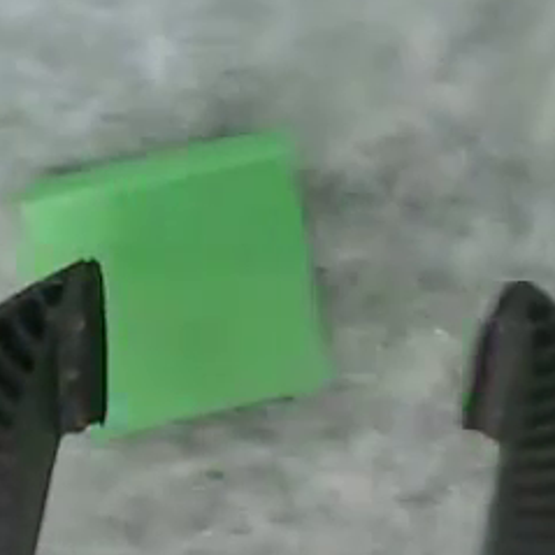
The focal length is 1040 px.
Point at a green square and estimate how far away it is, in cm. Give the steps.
Position in the image: (177, 275)
Edges: (143, 158), (201, 414)
Apparent span = √((201 - 143)² + (414 - 158)²) = 262 px
Actual span ≈ 3.6 cm
Depth = focal length · actual span / apparent span = 1040 · 3.6 / 262 = 14.3 cm
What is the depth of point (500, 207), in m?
0.150
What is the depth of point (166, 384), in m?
0.141
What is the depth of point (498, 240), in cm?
15.1
